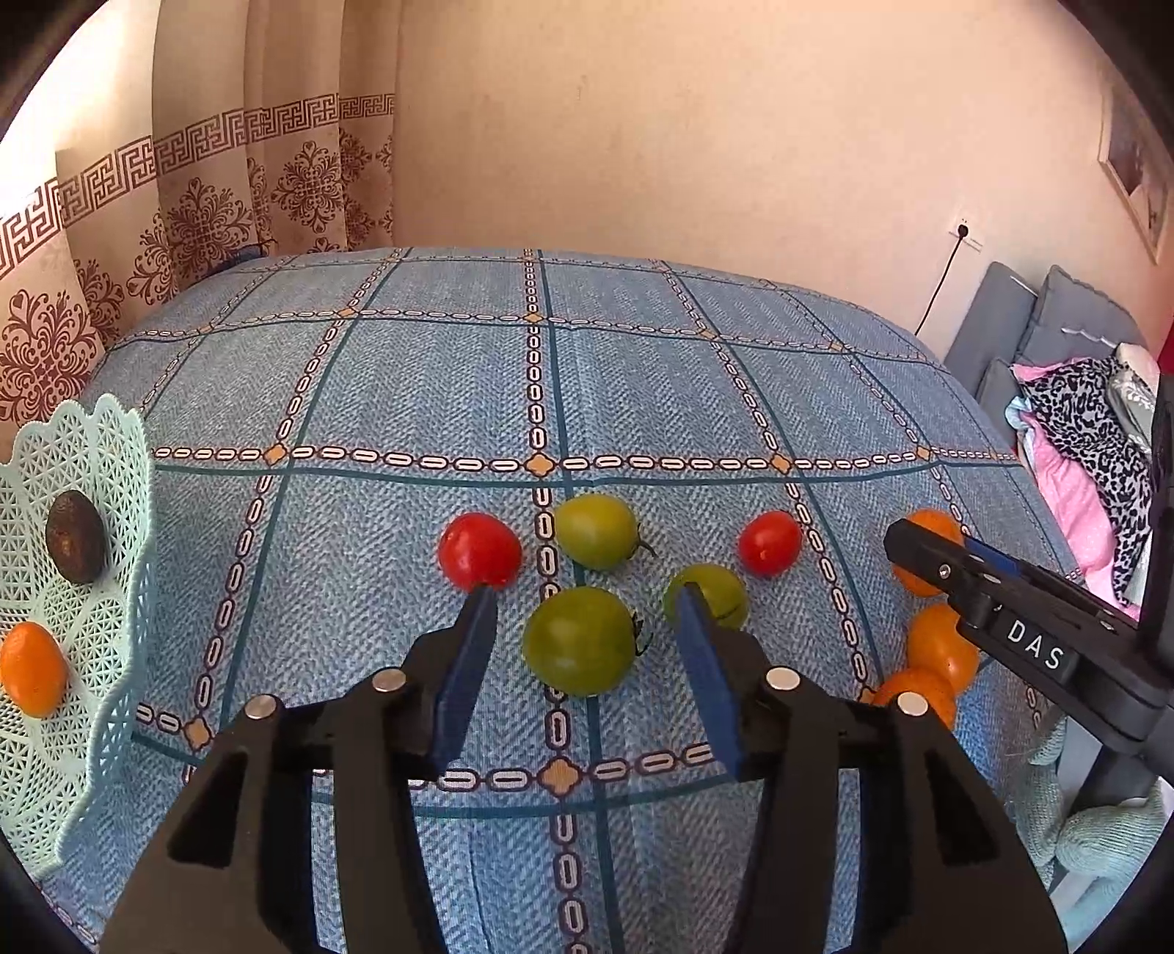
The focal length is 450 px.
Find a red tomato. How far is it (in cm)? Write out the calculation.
Pixel: (478, 548)
Endpoints: (437, 554), (521, 548)
Span in pixels = sqrt((521 - 437)^2 + (554 - 548)^2) = 84 px
Real span: about 3.0 cm
Distance = focal length * real span / span in pixels = 450 * 3.0 / 84 = 16.1 cm
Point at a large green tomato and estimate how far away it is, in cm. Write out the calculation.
Pixel: (580, 637)
Endpoints: (530, 617), (632, 662)
Span in pixels = sqrt((632 - 530)^2 + (662 - 617)^2) = 111 px
Real span: about 3.3 cm
Distance = focal length * real span / span in pixels = 450 * 3.3 / 111 = 13.4 cm
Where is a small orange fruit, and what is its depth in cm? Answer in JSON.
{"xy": [939, 521], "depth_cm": 15.5}
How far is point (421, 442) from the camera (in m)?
0.20
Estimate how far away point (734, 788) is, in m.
0.12
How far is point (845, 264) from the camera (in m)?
0.96
